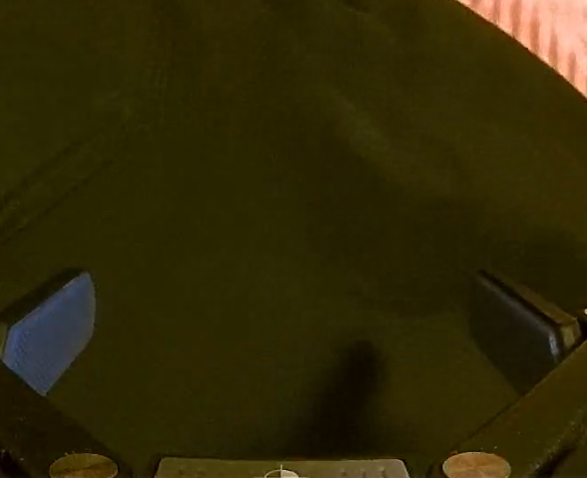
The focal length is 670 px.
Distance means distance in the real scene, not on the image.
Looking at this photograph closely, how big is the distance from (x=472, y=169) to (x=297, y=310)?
0.298 feet

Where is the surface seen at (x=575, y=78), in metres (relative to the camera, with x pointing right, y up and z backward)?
(0.147, 0.078, -0.319)

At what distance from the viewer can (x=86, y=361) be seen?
15.4cm

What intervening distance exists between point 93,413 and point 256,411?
0.131ft

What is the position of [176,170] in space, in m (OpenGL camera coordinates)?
(-0.033, 0.019, -0.189)

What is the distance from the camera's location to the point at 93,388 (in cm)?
15.2

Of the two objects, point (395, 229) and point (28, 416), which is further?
point (395, 229)

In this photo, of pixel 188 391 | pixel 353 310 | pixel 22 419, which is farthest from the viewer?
pixel 353 310

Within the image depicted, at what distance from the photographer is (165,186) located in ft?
0.608

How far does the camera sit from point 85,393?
15.1 cm

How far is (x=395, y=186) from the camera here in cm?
21.7

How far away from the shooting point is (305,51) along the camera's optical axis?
0.231 meters

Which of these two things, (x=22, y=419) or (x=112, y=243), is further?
(x=112, y=243)

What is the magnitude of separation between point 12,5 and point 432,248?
0.155 meters

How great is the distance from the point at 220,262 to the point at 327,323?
34 mm

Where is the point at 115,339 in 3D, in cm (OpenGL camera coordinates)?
(-4.3, -2.5, -15.9)

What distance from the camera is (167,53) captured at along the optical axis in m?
0.207

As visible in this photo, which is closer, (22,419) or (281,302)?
(22,419)

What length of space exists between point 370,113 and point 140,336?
0.114 meters

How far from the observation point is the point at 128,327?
16.2 centimetres

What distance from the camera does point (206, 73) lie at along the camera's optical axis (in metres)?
0.209

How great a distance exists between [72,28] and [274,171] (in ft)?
0.258

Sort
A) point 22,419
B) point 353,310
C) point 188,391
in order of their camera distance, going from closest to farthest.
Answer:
point 22,419 < point 188,391 < point 353,310
